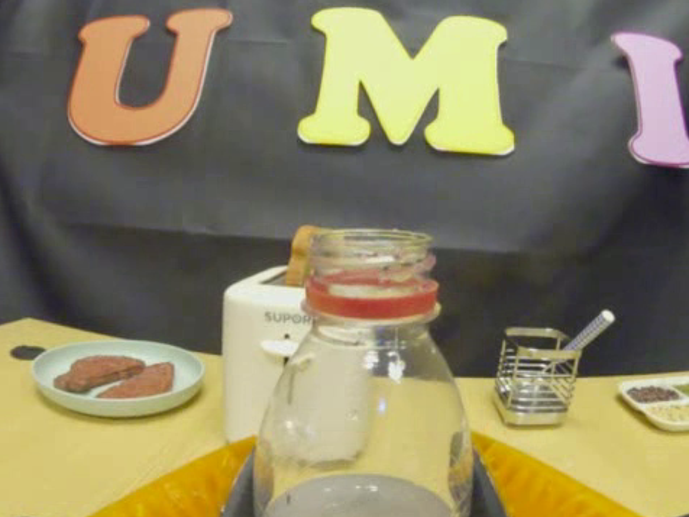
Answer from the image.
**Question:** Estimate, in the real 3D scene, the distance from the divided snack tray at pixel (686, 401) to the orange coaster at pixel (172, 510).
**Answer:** 58.4 centimeters.

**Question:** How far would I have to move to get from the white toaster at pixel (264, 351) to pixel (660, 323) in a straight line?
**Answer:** 69.3 centimeters.

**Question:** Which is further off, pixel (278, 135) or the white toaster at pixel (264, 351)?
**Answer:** Pixel (278, 135).

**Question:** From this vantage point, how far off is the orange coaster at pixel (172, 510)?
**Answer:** 9.1 centimeters.

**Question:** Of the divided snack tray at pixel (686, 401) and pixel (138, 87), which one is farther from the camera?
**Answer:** Pixel (138, 87).

